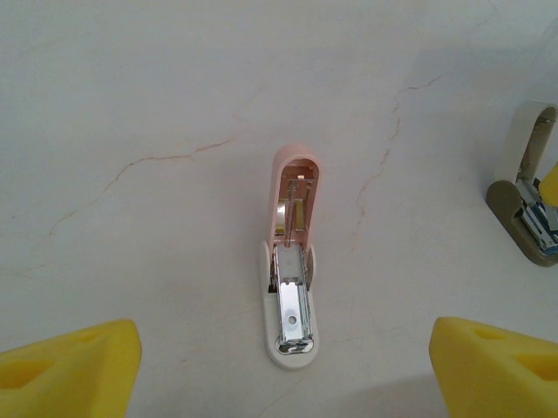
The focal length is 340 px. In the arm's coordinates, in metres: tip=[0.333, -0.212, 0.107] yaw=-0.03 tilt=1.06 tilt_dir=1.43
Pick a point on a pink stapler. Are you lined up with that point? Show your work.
Pink stapler: at (288, 256)
Spot straight below the gripper: (249, 383)
Error right in the picture ≈ 0.016 m
Error up in the picture ≈ 0.059 m
Picture right, in the arm's axes = (cos(yaw), sin(yaw)) = (cos(-0.03), sin(-0.03)) = (1.000, -0.030)
Picture up, in the arm's axes = (-sin(yaw), cos(yaw)) = (0.030, 1.000)
Move = error right × picture right + error up × picture up = 0.016 × (1.000, -0.030) + 0.059 × (0.030, 1.000) = (0.018, 0.059) m
Goal = tip + move = (0.333, -0.212) + (0.018, 0.059) = (0.351, -0.153) m
Distance to move = √(0.018² + 0.059²) = 0.062 m
Lined up (within 0.02 m)? 0.062 ≥ 0.02, so no
